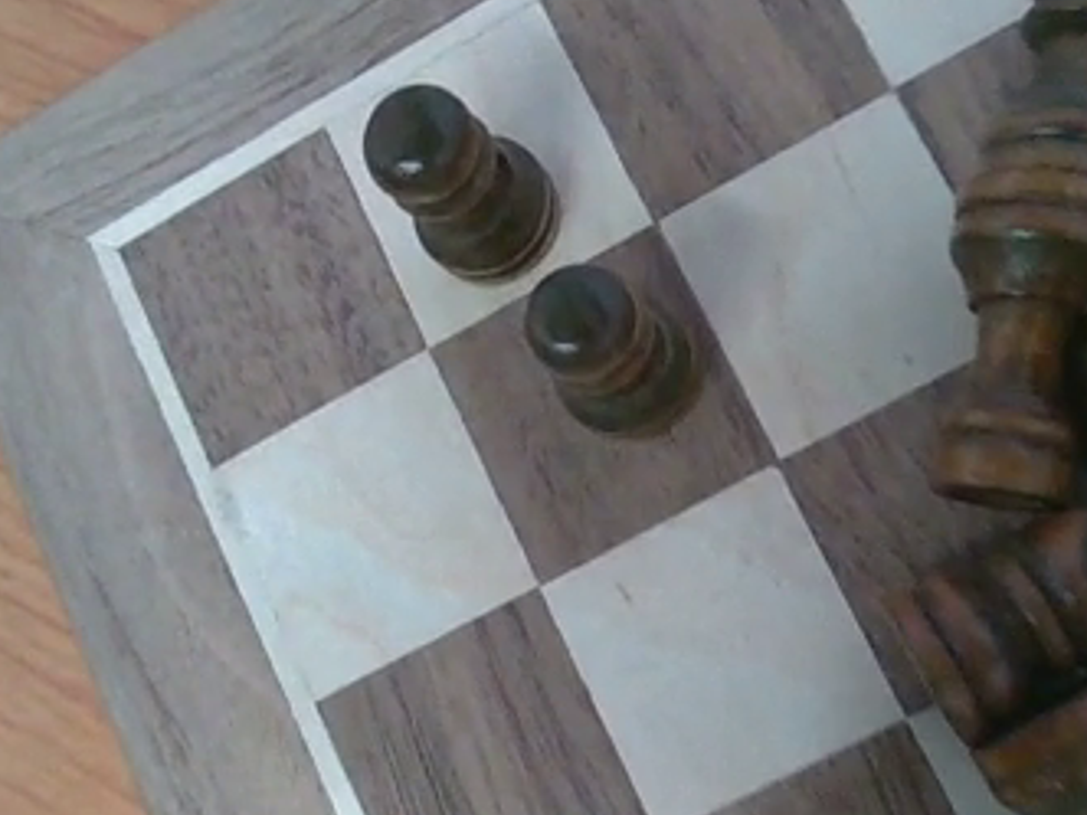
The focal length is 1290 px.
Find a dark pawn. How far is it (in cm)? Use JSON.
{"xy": [479, 194], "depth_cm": 12.8}
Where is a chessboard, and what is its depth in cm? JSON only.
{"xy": [479, 682], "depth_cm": 14.4}
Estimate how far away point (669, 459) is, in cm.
14.2
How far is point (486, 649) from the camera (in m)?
0.144
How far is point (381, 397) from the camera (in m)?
0.148
